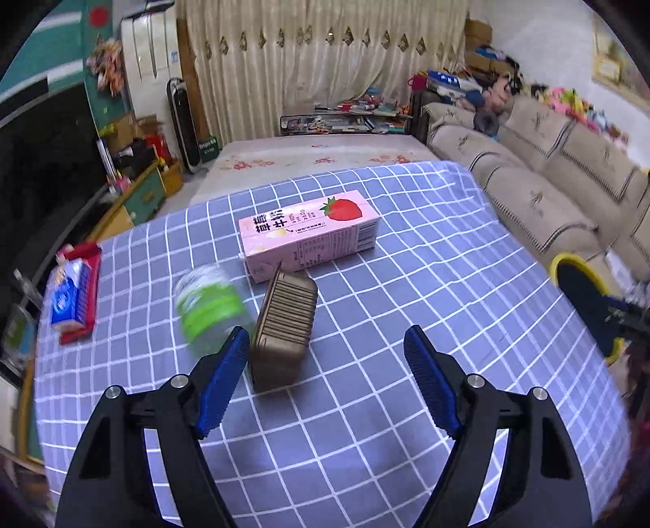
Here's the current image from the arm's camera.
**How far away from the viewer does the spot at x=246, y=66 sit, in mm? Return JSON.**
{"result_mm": 1758}

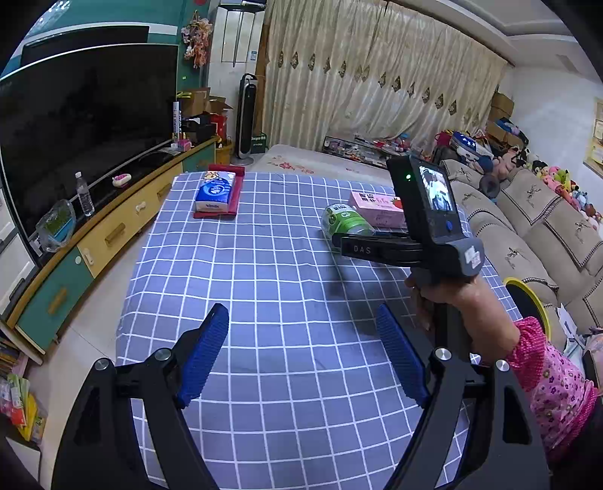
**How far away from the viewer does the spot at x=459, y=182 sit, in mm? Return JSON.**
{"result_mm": 1702}

